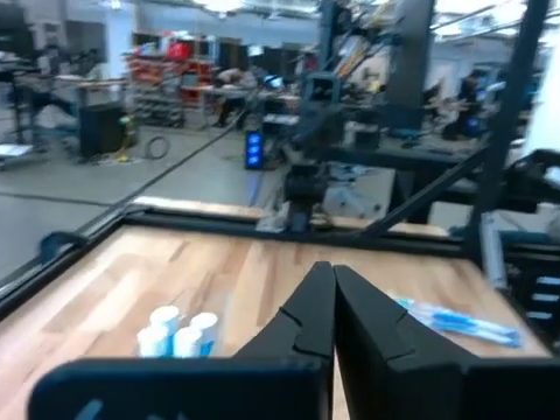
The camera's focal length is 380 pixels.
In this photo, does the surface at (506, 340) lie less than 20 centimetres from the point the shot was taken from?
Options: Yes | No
No
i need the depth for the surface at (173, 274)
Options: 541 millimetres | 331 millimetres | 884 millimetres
541 millimetres
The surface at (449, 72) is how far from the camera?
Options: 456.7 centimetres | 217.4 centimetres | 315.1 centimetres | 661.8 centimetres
315.1 centimetres
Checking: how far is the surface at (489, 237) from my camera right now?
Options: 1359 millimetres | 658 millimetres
658 millimetres
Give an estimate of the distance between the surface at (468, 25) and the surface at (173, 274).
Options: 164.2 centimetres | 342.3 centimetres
342.3 centimetres
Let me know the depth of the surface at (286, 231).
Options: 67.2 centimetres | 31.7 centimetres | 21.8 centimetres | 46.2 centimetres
67.2 centimetres
